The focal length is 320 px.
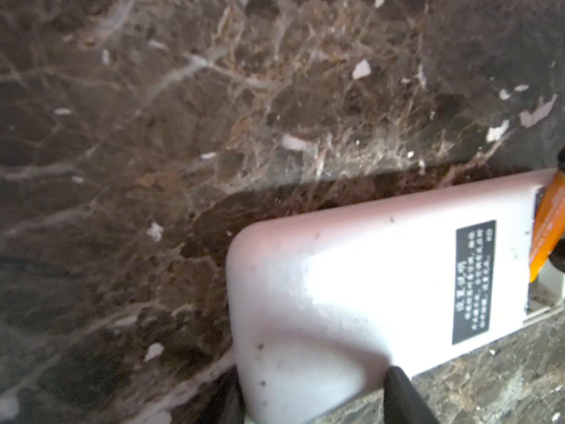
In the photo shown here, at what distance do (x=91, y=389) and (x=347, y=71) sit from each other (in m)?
0.106

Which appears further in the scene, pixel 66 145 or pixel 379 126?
pixel 379 126

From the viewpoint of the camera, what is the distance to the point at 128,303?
0.286 ft

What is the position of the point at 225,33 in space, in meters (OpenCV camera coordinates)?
(-0.014, -0.042, 0.081)

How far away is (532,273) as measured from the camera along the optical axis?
0.347 feet

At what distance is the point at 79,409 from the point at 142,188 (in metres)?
0.056

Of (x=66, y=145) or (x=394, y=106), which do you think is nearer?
(x=66, y=145)

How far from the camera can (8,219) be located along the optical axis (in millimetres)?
77

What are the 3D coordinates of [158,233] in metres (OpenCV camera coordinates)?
(-0.032, 0.005, 0.086)

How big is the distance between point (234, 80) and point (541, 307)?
0.447 ft

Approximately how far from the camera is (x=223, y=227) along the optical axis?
0.090m

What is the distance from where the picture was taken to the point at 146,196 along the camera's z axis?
0.084 meters

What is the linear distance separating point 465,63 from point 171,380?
131 mm

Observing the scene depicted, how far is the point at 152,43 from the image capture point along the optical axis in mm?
77

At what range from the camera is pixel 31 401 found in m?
0.086

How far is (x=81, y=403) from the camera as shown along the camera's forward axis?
0.089 metres

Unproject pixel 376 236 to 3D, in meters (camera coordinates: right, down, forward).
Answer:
(0.025, 0.006, 0.084)

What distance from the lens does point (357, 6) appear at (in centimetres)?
8.9

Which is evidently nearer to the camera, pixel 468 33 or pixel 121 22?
pixel 121 22

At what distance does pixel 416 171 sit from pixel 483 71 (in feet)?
0.136
